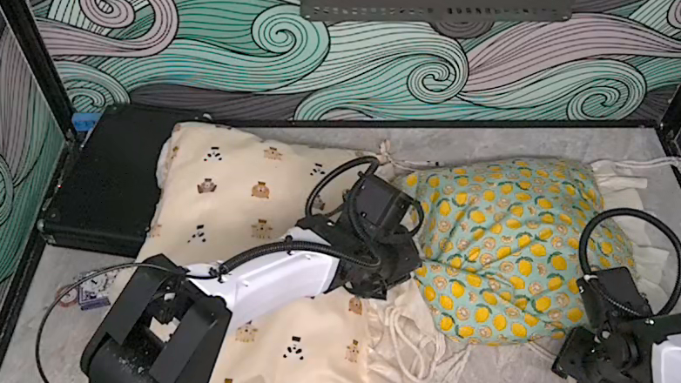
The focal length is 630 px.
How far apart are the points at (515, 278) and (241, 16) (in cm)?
63.5
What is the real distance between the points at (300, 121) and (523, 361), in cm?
62.8
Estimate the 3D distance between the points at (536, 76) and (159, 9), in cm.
70.2
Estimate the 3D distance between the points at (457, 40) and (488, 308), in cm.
50.6
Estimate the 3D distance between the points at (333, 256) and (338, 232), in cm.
4.9
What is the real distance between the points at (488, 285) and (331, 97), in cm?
50.9
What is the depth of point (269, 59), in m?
1.173
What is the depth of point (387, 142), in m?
1.188
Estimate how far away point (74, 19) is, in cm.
110.7
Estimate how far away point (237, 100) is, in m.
1.235
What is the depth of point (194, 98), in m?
1.245
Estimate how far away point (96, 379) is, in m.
0.523
